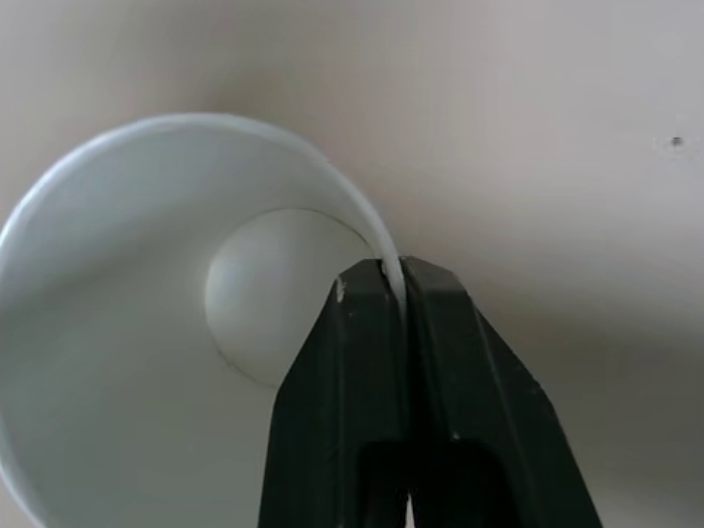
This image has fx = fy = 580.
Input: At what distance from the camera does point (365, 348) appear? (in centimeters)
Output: 6.8 cm
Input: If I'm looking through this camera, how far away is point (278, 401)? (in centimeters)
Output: 6.8 cm
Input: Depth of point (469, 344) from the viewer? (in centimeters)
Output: 7.0 cm
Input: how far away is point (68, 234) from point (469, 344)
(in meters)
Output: 0.065 m
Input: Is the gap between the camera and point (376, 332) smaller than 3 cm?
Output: No
